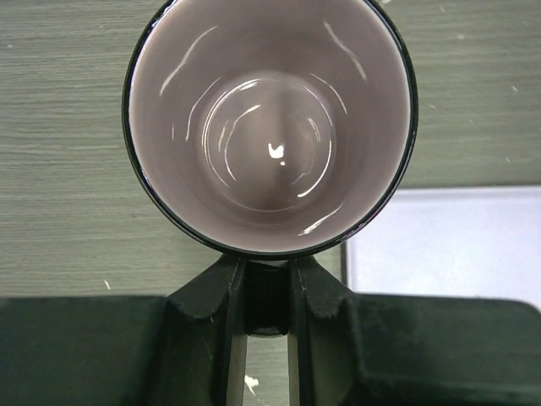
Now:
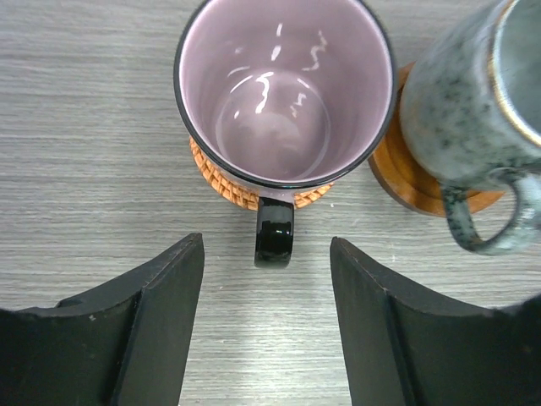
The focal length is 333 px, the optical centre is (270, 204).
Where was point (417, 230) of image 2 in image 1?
out of view
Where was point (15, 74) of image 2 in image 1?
out of view
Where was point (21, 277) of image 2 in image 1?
out of view
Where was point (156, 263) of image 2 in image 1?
on the gripper
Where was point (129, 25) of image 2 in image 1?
out of view
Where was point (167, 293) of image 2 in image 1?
on the gripper
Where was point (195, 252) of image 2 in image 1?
on the gripper
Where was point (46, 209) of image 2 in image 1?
out of view
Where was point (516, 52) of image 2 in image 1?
out of view
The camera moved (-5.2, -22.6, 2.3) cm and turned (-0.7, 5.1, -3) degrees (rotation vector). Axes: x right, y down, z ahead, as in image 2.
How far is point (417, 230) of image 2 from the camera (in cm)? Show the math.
Same point in image 1: out of view, so can't triangulate
Depth ≈ 22.7 cm
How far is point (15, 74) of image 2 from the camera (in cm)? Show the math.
Same point in image 1: out of view, so can't triangulate
Depth ≈ 21.2 cm
